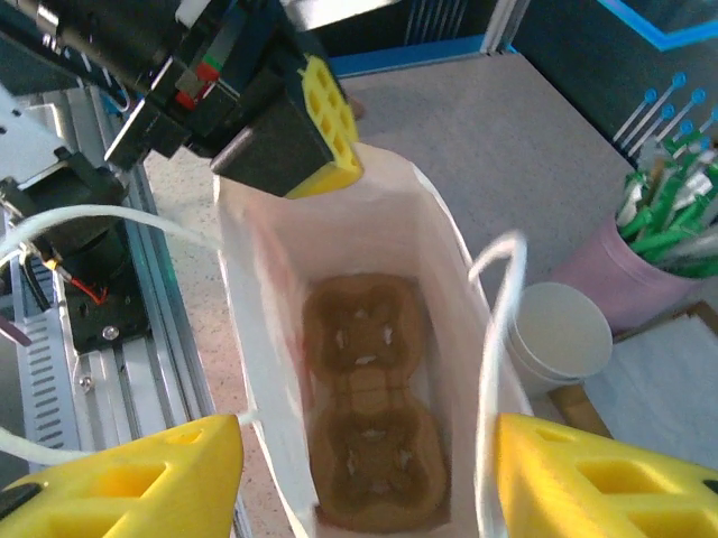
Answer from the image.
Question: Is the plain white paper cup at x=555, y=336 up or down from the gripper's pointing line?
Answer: down

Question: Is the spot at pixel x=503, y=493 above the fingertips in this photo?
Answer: no

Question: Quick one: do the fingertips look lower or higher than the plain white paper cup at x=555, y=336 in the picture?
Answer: lower

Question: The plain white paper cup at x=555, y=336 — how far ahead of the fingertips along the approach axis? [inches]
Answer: 9.6

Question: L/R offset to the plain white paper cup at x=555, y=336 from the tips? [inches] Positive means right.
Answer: 6.5

